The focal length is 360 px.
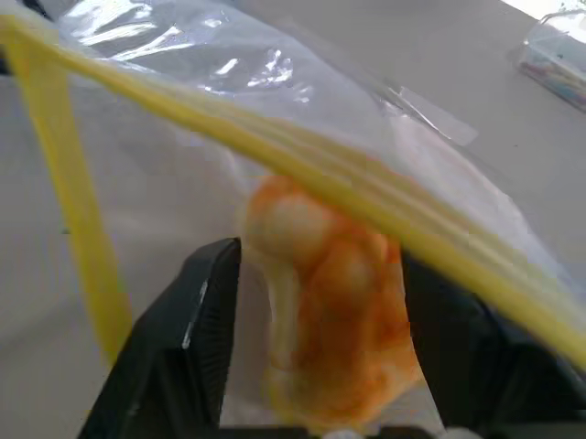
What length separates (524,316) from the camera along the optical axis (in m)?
0.071

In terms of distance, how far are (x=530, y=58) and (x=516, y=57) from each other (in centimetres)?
2.0

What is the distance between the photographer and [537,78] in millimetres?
333

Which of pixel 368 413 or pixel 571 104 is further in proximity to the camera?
pixel 571 104

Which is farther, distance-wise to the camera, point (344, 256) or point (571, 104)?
point (571, 104)

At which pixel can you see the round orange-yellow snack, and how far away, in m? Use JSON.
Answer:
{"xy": [330, 292], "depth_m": 0.092}

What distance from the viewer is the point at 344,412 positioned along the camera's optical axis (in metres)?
0.090

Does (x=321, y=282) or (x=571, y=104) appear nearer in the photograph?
(x=321, y=282)

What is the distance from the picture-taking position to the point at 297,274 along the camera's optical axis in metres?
0.098

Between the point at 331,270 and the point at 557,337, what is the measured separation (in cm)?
4.8

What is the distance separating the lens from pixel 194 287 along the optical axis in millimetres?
69

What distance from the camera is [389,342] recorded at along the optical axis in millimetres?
96

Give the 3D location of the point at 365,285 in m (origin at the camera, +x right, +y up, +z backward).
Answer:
(0.020, -0.017, -0.091)

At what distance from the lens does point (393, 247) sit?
0.097m

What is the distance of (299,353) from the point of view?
3.74 inches

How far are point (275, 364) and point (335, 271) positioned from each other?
3.2 cm

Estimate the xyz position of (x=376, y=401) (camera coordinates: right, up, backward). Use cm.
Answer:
(2.3, -4.8, -9.4)

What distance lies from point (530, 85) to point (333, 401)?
352 mm
